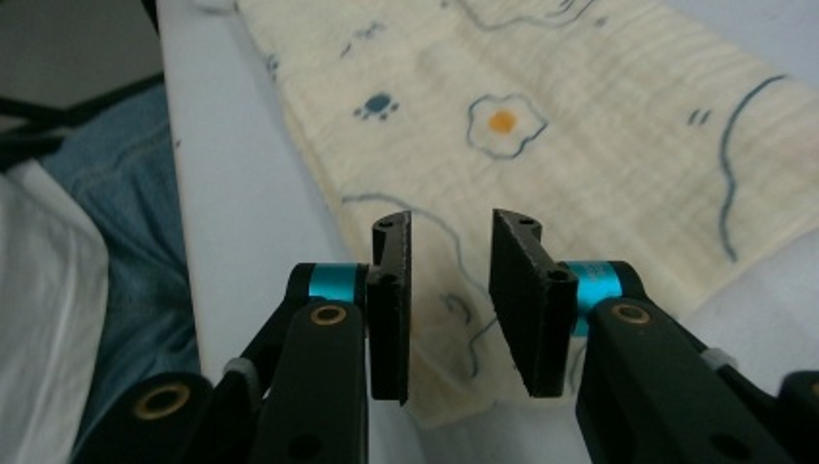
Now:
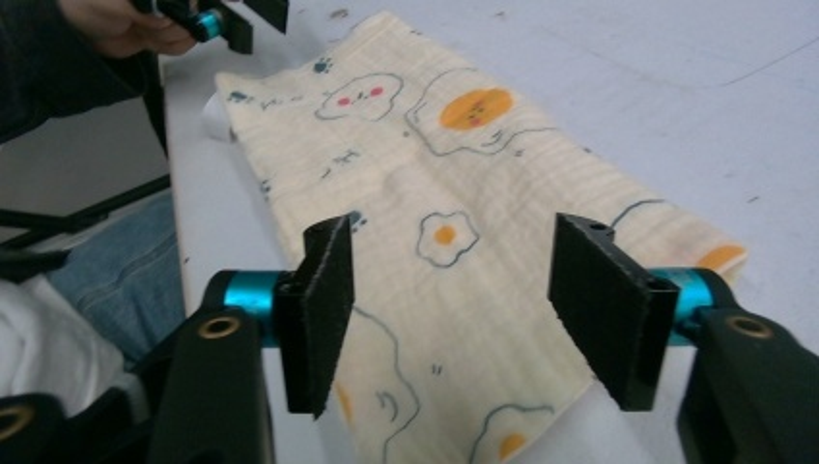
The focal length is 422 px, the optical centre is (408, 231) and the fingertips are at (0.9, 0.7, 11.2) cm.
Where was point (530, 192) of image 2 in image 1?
[619, 68]
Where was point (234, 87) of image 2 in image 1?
out of view
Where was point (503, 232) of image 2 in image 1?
[583, 118]
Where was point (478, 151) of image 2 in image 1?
[541, 23]
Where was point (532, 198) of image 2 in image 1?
[622, 75]
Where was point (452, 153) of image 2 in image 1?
[506, 26]
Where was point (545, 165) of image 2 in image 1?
[639, 34]
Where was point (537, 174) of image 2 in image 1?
[629, 46]
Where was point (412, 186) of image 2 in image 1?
[454, 66]
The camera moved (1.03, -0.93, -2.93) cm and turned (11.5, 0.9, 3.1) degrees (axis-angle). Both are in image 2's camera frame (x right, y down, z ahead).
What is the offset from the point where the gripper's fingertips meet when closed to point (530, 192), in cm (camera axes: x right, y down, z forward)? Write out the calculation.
In image 1: (619, 68)
Lens distortion: small
Corrected for the turn = (619, 68) rotated by (-11.5, -0.9, -3.1) degrees = (593, 150)
Disparity in x = 593 − 530 = 63 px
Pixels from centre = 593 − 408 = 185 px
Depth = (focal length × move right − pixels from centre × move ahead) ÷ disparity = (422 × 1.03 − 185 × (-2.93)) ÷ 63 = (434.66 − (-542.05)) ÷ 63 = 976.71 ÷ 63 = 15.5 cm
Right of the camera = (x − centre x) × depth ÷ focal length = (530 − 408) × 15.5 ÷ 422 = 4.5 cm
Down from the camera = (y − centre y) × depth ÷ focal length = (192 − 231) × 15.5 ÷ 422 = -1.4 cm
Offset = (right, down, depth) − fingertips = (4.5, -1.4, 15.5) − (0.9, 0.7, 11.2) = (3.6, -2.1, 4.3) cm
Would closing now pinch that exact spot? no
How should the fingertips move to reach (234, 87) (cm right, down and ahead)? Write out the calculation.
In image 1: out of view, so can't triangulate
Estimated depth ≈ 27.7 cm
Right of the camera = (x − centre x) × depth ÷ focal length = (234 − 408) × 27.7 ÷ 422 = -11.4 cm
Down from the camera = (y − centre y) × depth ÷ focal length = (87 − 231) × 27.7 ÷ 422 = -9.5 cm
Offset = (right, down, depth) − fingertips = (-11.4, -9.5, 27.7) − (0.9, 0.7, 11.2) = (-12.3, -10.2, 16.5) cm
Would closing now pinch that exact spot? no
